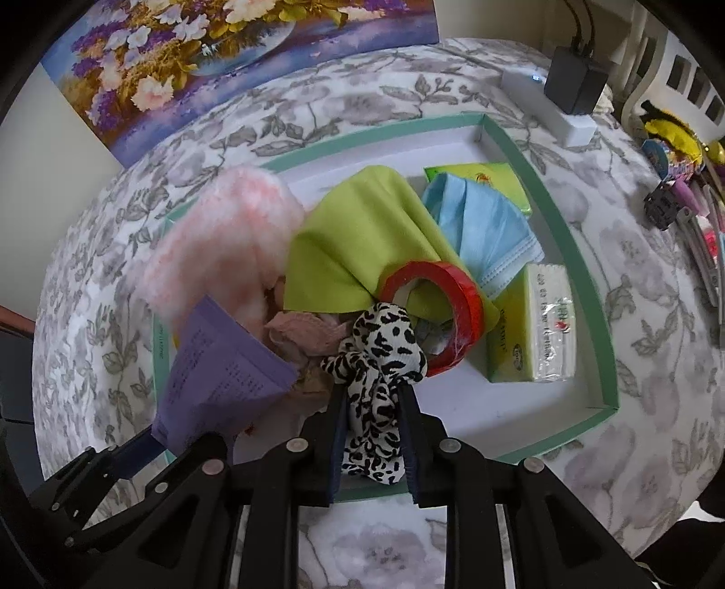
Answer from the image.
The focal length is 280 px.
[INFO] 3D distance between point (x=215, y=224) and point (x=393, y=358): 0.11 m
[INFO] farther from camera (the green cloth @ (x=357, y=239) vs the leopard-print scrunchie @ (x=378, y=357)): The green cloth
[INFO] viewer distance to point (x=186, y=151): 0.27 m
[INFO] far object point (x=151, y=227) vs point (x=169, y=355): Point (x=151, y=227)
